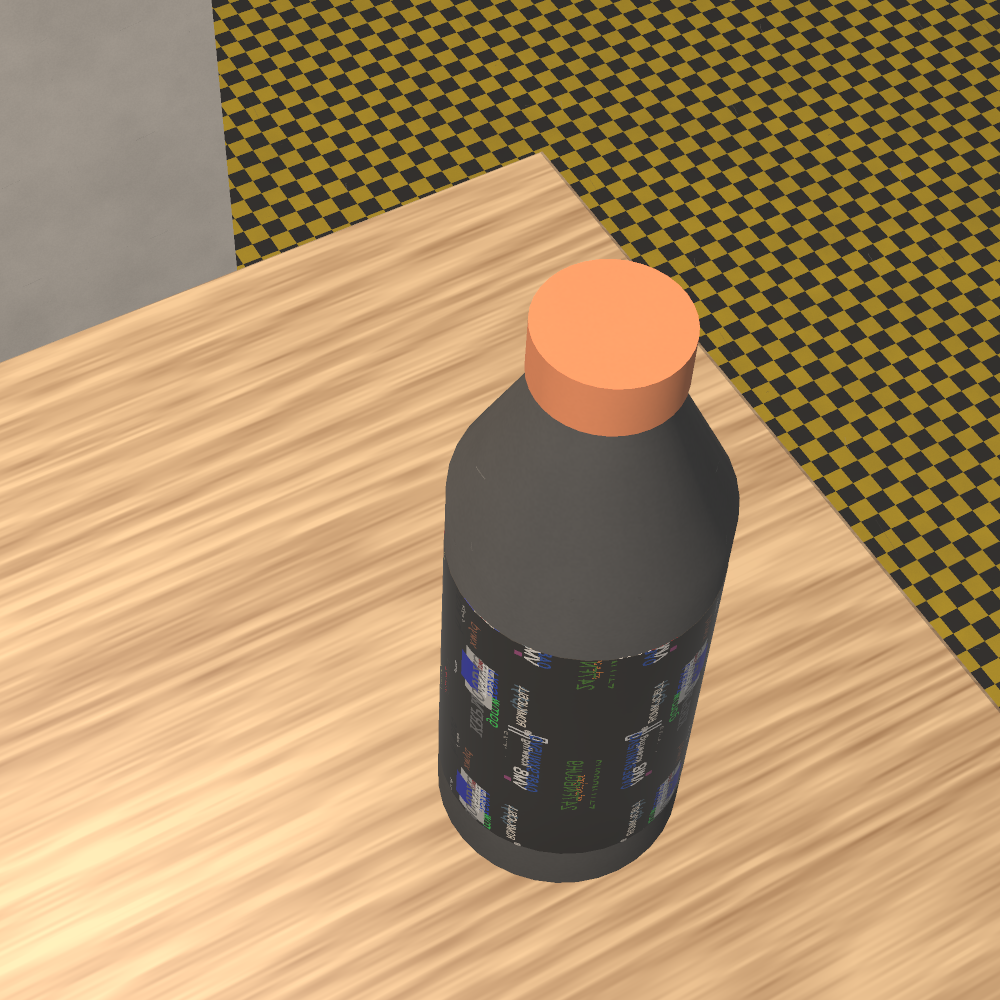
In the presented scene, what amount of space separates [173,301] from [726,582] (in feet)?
0.57

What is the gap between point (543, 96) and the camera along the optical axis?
1627mm

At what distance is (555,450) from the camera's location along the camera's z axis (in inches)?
14.57

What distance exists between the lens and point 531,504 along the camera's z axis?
37.7 cm

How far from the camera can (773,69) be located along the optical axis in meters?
1.66

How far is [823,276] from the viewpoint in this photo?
1525 mm

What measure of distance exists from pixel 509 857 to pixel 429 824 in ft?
0.07

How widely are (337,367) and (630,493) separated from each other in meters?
0.20

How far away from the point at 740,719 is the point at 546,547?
0.460ft

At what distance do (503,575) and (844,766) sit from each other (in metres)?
0.15

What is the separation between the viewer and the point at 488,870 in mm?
476

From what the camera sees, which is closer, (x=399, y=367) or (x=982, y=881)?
(x=982, y=881)

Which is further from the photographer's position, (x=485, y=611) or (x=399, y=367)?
(x=399, y=367)

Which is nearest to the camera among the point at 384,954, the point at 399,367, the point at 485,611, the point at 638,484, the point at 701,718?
the point at 638,484

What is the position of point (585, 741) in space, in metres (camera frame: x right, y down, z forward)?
(0.017, 0.049, 0.422)

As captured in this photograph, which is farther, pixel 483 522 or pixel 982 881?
pixel 982 881

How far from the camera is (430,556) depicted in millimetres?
527

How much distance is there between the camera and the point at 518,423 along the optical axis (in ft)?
1.24

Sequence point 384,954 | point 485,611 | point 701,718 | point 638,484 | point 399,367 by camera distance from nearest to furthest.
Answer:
point 638,484 < point 485,611 < point 384,954 < point 701,718 < point 399,367

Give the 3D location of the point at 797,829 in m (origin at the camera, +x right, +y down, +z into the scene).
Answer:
(0.070, 0.077, 0.485)

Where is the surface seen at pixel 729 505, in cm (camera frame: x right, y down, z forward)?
(4.4, 0.1, 39.4)

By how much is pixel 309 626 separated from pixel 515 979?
4.13 inches

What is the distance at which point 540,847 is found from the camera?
461 mm
